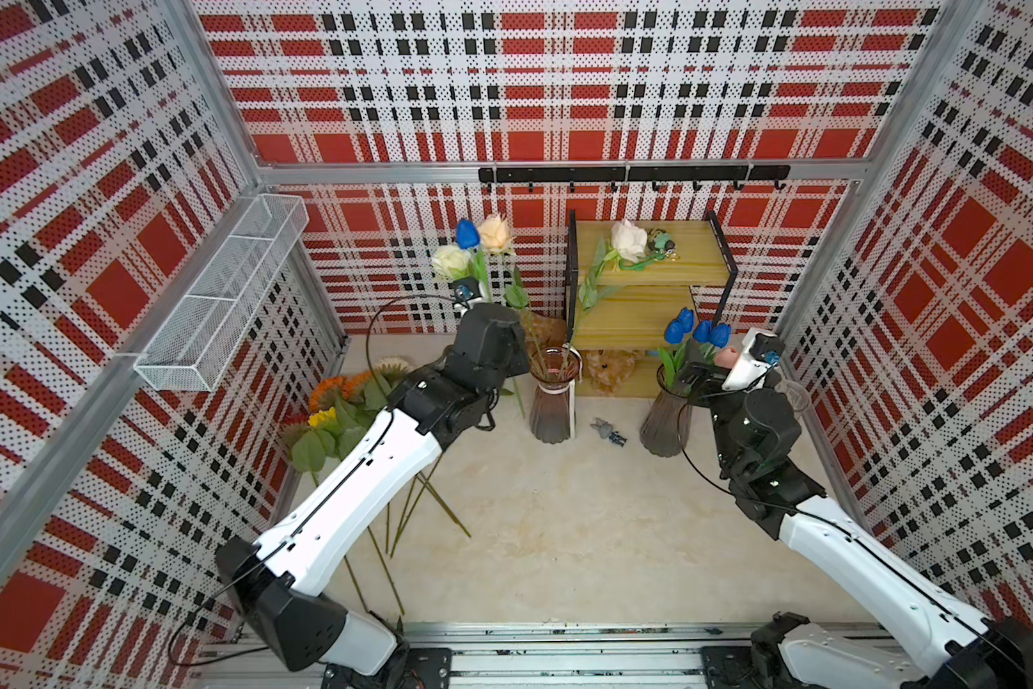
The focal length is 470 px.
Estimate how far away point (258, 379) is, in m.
0.95
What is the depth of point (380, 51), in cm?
77.4
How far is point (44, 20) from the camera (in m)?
0.54
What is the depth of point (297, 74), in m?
0.80
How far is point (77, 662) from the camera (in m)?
0.57
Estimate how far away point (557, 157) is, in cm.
91.5
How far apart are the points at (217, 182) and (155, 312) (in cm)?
29.7
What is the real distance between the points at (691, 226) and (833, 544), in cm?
73.0
